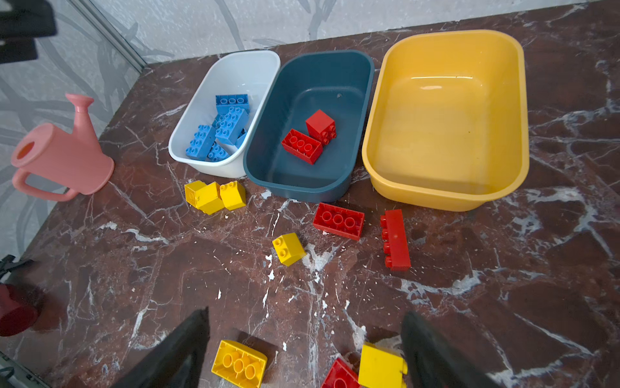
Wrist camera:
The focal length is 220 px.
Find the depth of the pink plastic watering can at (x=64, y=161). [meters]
0.43 m, roughly.

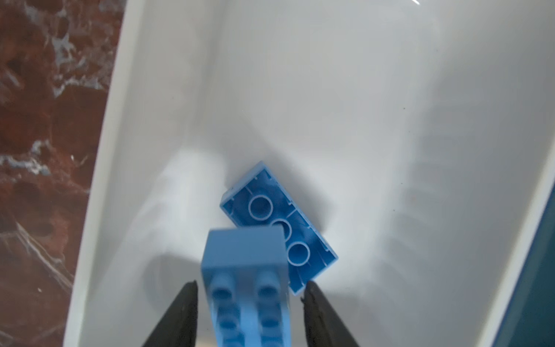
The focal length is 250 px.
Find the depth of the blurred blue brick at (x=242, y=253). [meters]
0.09 m, roughly.

